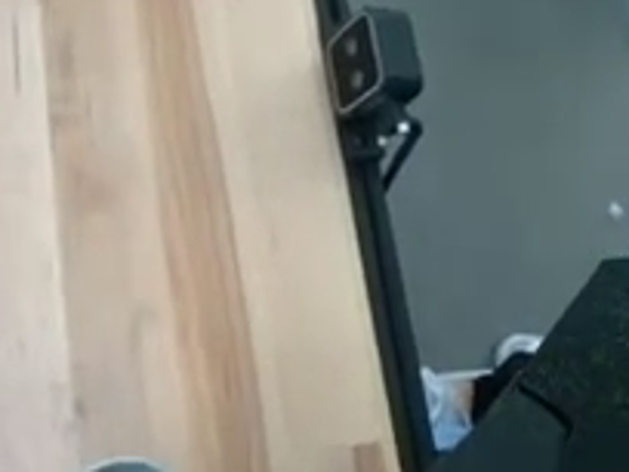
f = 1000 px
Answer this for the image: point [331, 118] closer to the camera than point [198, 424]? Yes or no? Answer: No.
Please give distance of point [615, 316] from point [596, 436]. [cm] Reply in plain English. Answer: ~2.2 cm
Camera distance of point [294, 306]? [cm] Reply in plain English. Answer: It's roughly 49.9 cm from the lens.
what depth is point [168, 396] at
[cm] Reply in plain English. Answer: Around 46.4 cm.
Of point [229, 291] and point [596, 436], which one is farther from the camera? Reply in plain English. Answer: Looks like point [229, 291].
